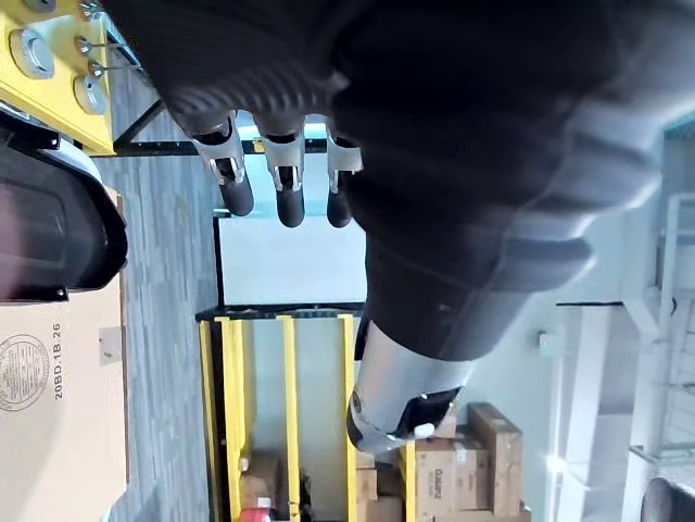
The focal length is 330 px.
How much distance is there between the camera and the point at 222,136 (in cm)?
11.7

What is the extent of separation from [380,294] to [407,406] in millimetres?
64

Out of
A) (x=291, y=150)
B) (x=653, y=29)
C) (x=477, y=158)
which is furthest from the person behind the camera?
(x=291, y=150)

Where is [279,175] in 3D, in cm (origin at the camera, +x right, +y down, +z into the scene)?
(-3.6, -4.6, 15.9)

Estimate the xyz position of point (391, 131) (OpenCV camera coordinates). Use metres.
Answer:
(0.008, -0.031, 0.072)

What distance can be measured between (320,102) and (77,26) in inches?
44.42

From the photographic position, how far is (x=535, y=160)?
6.4 centimetres

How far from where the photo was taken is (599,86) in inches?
1.85

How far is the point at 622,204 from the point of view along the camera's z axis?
0.267 ft

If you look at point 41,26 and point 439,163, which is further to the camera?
point 41,26

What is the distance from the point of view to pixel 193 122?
0.095m

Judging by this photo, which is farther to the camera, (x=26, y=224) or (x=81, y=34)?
(x=81, y=34)

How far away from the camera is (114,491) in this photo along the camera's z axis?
0.407m

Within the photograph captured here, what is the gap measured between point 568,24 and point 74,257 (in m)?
0.403

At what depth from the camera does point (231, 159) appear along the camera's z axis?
5.27 inches

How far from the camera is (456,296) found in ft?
0.320

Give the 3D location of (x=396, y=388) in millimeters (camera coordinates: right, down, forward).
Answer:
(19, 52, 146)

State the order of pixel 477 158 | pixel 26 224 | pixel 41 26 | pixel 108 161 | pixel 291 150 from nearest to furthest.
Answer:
pixel 477 158, pixel 291 150, pixel 26 224, pixel 41 26, pixel 108 161

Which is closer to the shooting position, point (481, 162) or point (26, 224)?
point (481, 162)

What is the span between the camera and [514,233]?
0.262 ft

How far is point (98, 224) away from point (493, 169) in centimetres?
40.9

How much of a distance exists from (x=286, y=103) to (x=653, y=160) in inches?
3.53
